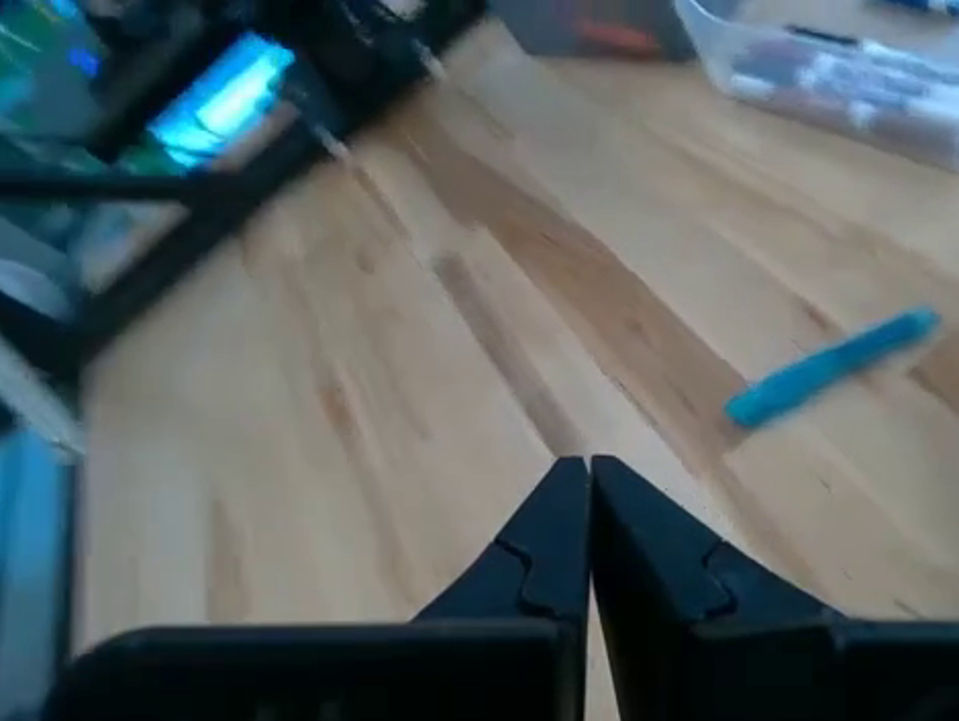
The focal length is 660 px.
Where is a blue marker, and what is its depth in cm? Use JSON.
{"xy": [829, 368], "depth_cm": 26.3}
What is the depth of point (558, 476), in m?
0.095
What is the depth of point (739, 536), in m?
0.251
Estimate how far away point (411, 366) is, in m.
0.390
